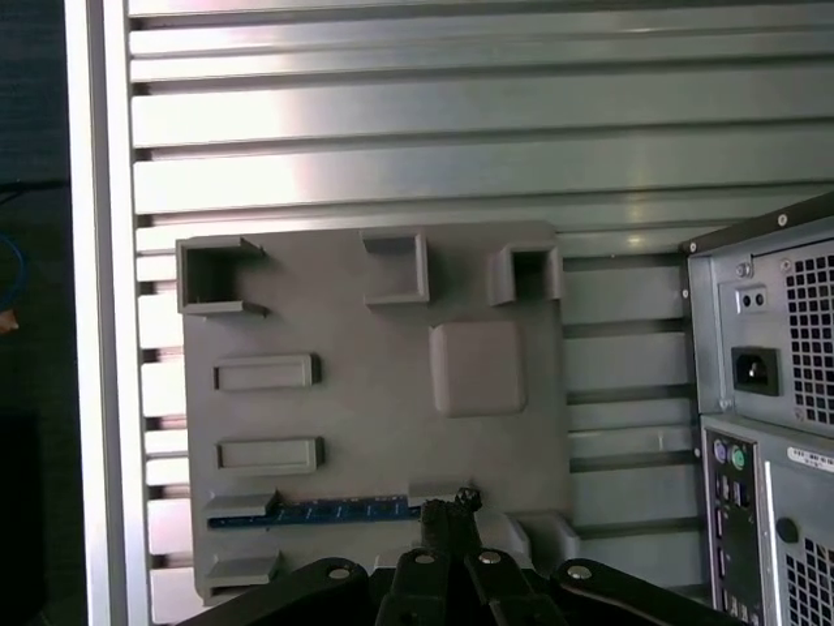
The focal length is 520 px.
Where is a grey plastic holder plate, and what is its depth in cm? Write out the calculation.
Pixel: (343, 423)
Edge pixels: (190, 418), (563, 400)
Size in the image = sqrt((563 - 190)^2 + (418 - 400)^2) = 373 px
True size ≈ 21.5 cm
Depth = focal length * true size / size in the image = 520 * 21.5 / 373 = 30.0 cm
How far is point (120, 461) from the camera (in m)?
0.299
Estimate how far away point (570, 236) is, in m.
0.309
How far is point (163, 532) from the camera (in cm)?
29.7
